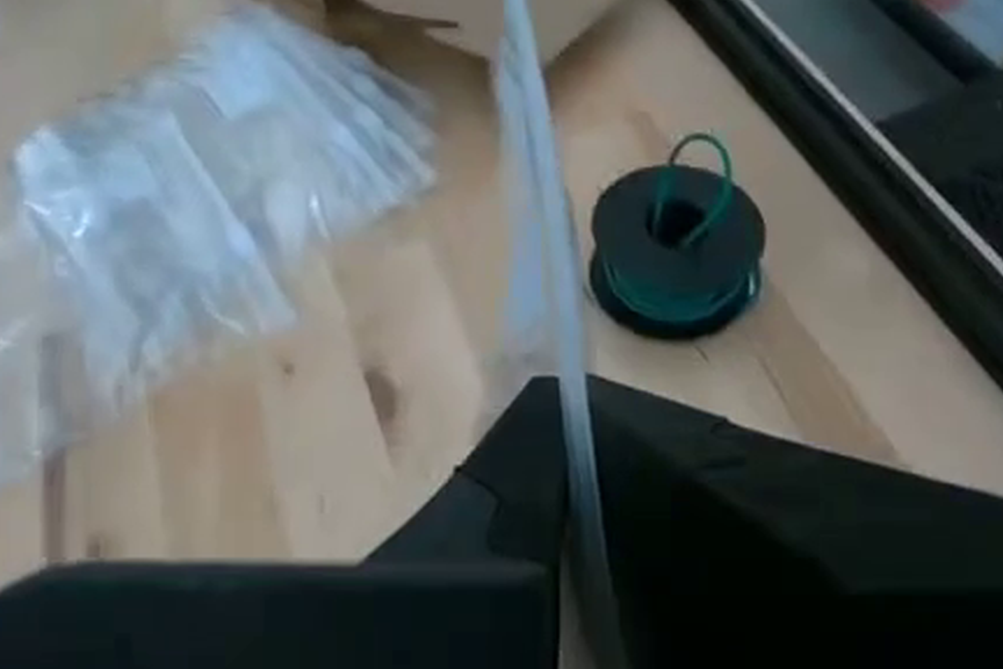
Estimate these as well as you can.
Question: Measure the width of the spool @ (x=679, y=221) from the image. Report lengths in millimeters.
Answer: 74 mm wide.

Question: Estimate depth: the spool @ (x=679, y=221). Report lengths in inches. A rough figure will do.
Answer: Roughly 12 in.

